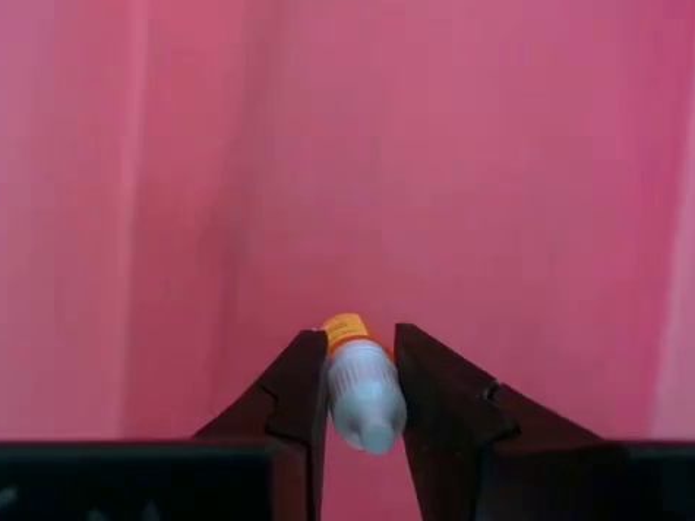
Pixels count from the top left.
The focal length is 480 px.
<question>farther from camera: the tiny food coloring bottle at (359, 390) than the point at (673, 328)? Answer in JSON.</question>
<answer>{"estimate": false}</answer>
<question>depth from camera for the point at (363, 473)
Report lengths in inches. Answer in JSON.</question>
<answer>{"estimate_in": 5.7}</answer>
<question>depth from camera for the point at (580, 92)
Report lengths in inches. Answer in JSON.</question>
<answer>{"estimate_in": 5.8}</answer>
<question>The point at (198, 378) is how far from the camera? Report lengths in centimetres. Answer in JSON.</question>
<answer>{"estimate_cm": 13.6}</answer>
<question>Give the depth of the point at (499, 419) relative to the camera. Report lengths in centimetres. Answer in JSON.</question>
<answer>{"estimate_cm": 6.5}</answer>
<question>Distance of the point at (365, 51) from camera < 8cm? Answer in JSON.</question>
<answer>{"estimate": false}</answer>
